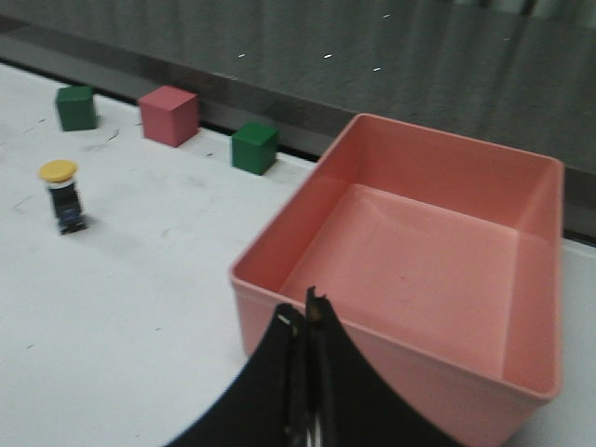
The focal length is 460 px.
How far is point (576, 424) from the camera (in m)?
0.377
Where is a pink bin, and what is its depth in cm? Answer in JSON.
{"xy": [410, 280], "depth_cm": 49.4}
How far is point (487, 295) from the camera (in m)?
0.483
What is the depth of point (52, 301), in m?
0.455
